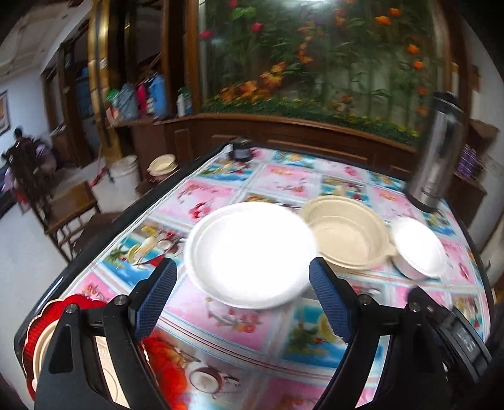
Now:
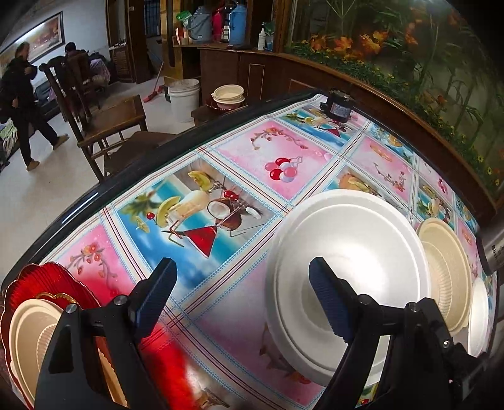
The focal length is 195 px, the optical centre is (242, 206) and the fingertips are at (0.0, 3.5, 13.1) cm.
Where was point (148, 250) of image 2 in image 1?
[127, 277]
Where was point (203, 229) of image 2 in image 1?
[157, 257]
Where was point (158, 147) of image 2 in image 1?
[113, 221]
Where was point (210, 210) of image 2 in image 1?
[159, 246]
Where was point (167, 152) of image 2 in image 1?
[124, 220]
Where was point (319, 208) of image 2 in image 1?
[214, 221]
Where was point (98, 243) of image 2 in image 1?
[93, 283]
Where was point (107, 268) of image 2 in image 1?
[103, 296]
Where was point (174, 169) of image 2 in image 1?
[132, 229]
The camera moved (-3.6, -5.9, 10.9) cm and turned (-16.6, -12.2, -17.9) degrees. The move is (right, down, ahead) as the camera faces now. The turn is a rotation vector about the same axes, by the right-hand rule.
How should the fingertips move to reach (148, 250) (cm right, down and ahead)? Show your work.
In image 1: (127, 277)
Lens distortion: too large to triangulate
Estimated depth ≈ 16.5 cm
Right of the camera ≈ -8.8 cm
Down from the camera ≈ 4.1 cm
Offset = (right, down, depth) - fingertips = (-8.8, 4.1, 16.5) - (0.0, 3.5, 13.1) = (-8.8, 0.6, 3.4) cm
Between the fingers? no
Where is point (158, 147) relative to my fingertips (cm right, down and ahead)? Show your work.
In image 1: (113, 221)
Lens distortion: too large to triangulate
Estimated depth ≈ 25.0 cm
Right of the camera ≈ -11.9 cm
Down from the camera ≈ -8.4 cm
Offset = (right, down, depth) - fingertips = (-11.9, -8.4, 25.0) - (0.0, 3.5, 13.1) = (-11.9, -11.9, 11.9) cm
Between the fingers? no
